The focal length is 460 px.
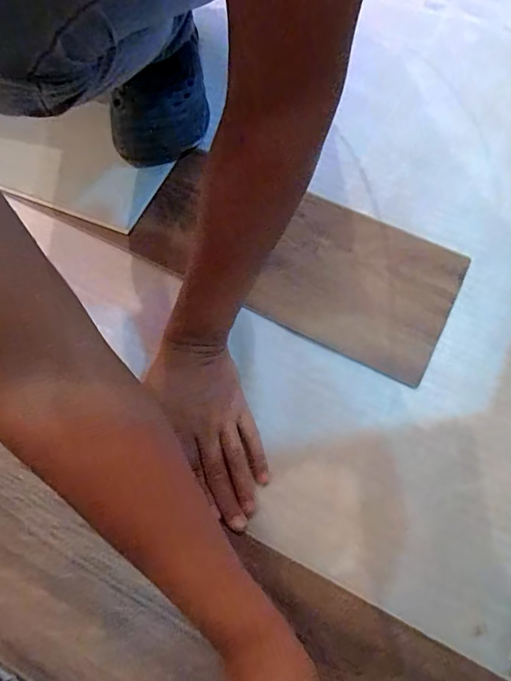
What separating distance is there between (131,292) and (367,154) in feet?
1.16

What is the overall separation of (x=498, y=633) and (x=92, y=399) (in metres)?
0.37

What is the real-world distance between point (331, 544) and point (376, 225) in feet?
1.19

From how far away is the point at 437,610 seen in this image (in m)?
0.39

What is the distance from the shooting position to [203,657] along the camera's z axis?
376mm

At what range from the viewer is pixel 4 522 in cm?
42.7

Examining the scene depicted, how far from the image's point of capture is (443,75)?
0.69m

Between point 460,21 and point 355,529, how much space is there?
2.544ft

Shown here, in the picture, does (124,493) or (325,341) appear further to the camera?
(325,341)

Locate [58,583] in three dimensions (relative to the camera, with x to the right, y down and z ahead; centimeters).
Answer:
(-17.4, 21.5, 40.7)

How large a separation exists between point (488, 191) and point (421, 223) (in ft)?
0.35

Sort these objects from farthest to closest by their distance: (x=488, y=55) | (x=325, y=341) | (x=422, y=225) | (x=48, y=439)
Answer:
(x=488, y=55) → (x=422, y=225) → (x=325, y=341) → (x=48, y=439)

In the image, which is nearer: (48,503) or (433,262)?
(48,503)

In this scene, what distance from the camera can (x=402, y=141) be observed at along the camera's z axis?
24.44 inches

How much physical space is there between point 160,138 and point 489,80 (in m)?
0.50

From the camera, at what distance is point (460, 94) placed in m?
0.67

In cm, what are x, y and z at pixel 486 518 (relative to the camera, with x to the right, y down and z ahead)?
(20.8, 16.1, 41.6)

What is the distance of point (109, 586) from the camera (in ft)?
1.34

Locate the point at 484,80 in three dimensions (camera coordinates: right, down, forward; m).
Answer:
(0.342, -0.387, 0.687)

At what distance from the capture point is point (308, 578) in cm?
40.8

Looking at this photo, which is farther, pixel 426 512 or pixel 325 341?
pixel 325 341

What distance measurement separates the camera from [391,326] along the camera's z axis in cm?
51.4

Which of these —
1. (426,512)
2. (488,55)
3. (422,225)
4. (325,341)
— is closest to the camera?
(426,512)
